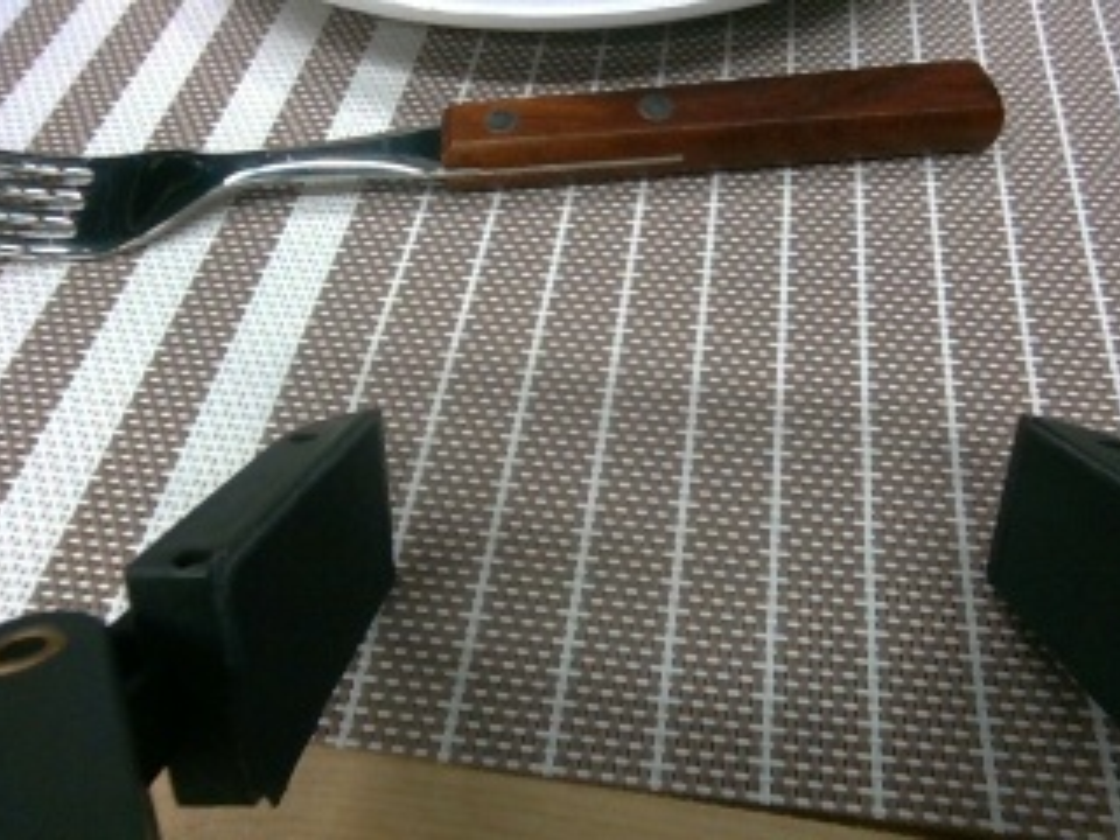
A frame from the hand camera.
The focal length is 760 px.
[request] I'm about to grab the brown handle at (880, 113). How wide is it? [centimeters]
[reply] Around 1.4 cm across.
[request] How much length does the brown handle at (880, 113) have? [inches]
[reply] Best guess, 3.8 in.
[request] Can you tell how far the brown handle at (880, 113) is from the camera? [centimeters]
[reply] Its depth is about 13.0 cm.
